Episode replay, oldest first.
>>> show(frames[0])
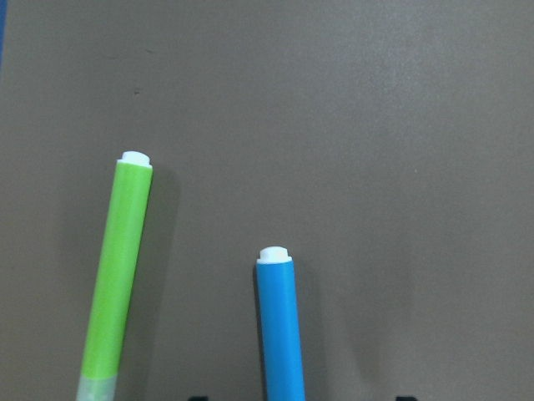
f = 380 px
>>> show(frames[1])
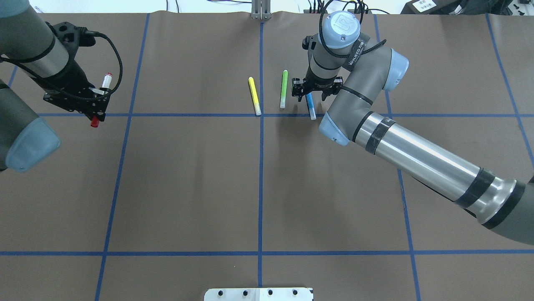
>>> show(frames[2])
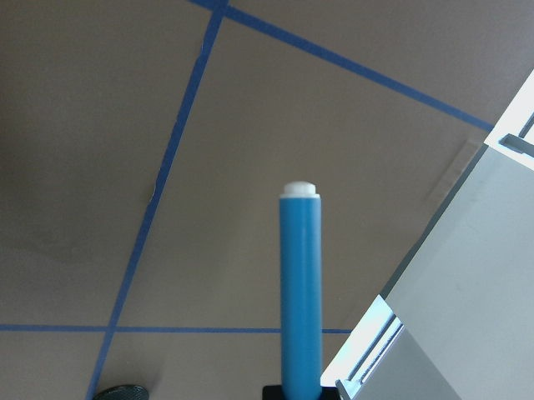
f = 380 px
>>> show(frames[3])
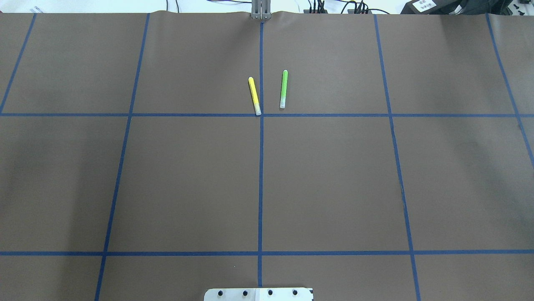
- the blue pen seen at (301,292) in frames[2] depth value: 4.8 inches
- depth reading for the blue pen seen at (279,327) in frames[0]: 6.2 inches
